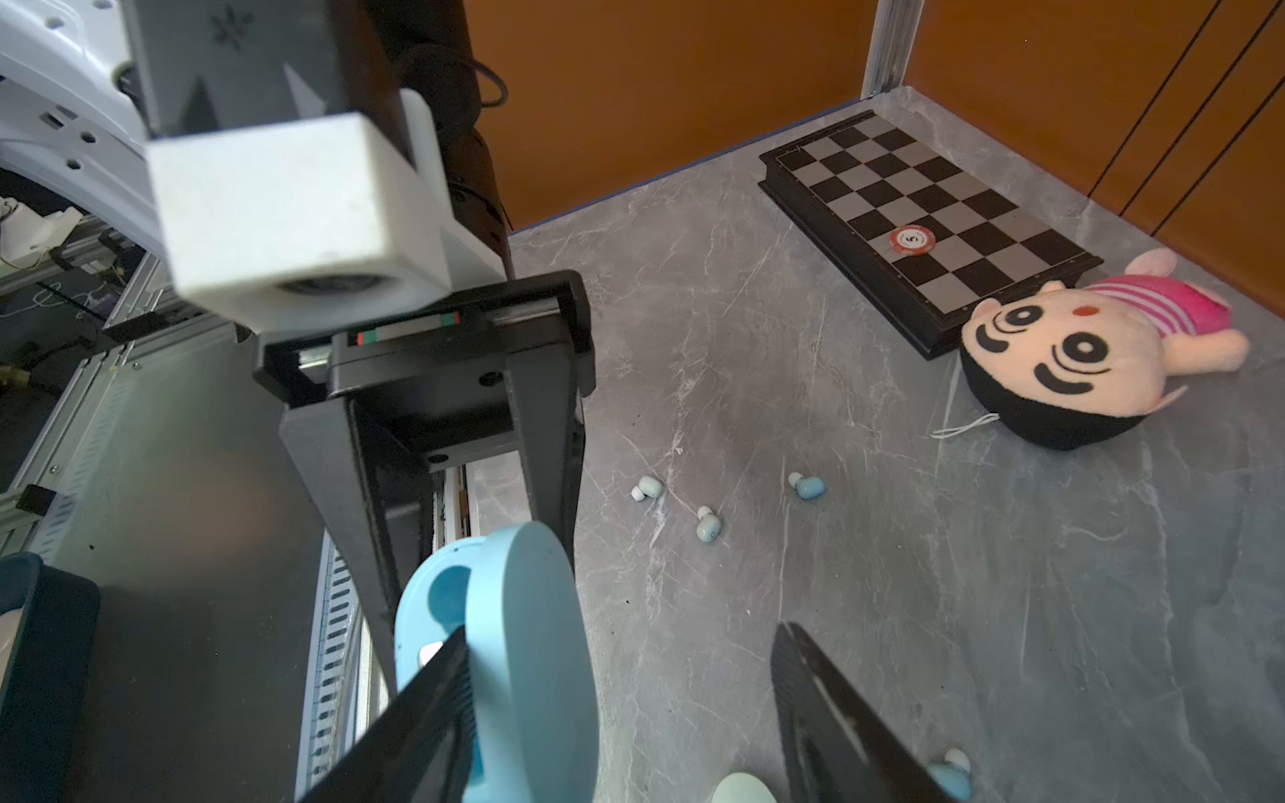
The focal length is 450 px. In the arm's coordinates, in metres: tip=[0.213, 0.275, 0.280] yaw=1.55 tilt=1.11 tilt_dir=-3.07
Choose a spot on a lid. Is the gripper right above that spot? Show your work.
Lid: at (536, 660)
Spot straight below the gripper: (695, 710)
Error right in the picture ≈ -0.018 m
Error up in the picture ≈ -0.002 m
Picture right, in the arm's axes = (cos(yaw), sin(yaw)) = (cos(1.55), sin(1.55)) = (0.021, 1.000)
Picture up, in the arm's axes = (-sin(yaw), cos(yaw)) = (-1.000, 0.021)
Move = error right × picture right + error up × picture up = -0.018 × (0.021, 1.000) + (-0.002) × (-1.000, 0.021) = (0.002, -0.018) m
Target = tip + move = (0.213, 0.275) + (0.002, -0.018) = (0.215, 0.257) m
Distance to move = √(0.002² + (-0.018)²) = 0.018 m
Lined up (within 0.02 m)? 0.018 < 0.02, so yes
